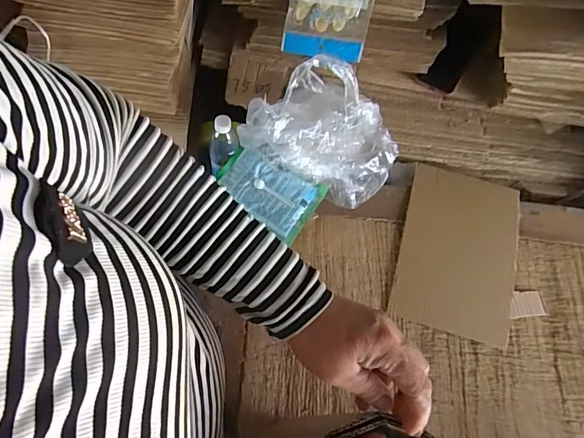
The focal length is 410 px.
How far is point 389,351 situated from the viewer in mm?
311

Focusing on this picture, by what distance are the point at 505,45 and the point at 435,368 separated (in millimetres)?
553

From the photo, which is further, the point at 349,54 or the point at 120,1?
the point at 349,54

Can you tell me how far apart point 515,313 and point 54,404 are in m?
0.835

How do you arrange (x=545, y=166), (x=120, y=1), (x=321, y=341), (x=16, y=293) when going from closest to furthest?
(x=16, y=293) → (x=321, y=341) → (x=120, y=1) → (x=545, y=166)

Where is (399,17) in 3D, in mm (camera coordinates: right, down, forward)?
(177, -343, 790)

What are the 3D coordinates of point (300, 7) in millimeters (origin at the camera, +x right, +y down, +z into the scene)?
(7, -356, 752)

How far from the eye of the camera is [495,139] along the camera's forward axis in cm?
93.3

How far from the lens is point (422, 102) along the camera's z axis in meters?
0.889

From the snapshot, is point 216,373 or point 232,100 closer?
point 216,373

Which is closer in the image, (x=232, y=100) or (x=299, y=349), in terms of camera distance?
(x=299, y=349)

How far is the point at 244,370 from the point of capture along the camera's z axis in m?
0.679

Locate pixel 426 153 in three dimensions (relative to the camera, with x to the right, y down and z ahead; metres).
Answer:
(0.271, -0.131, 0.935)

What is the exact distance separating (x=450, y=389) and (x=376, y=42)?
634 mm

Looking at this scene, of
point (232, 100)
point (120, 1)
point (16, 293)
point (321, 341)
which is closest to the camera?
point (16, 293)

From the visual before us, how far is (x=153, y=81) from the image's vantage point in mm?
754

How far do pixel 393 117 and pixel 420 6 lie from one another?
0.202m

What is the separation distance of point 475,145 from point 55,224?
910 millimetres

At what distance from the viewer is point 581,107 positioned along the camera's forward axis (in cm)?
84.9

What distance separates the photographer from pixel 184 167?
32.9cm

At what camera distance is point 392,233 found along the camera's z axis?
839mm

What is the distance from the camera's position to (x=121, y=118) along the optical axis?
1.024 feet

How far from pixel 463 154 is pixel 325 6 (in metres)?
0.423
